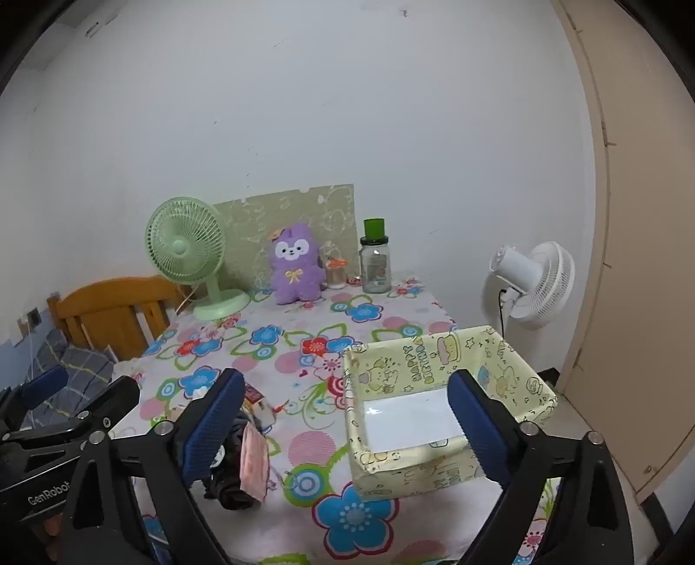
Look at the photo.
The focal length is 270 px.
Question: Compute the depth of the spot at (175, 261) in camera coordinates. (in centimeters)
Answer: Approximately 52.4 cm

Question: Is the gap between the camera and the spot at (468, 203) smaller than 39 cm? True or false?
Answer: False

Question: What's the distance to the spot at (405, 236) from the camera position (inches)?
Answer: Approximately 30.5 in

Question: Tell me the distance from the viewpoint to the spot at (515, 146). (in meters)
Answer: Approximately 0.663 m

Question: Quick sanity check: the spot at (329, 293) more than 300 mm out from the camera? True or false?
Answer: True

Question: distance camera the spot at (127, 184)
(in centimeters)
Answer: Approximately 61.9 cm

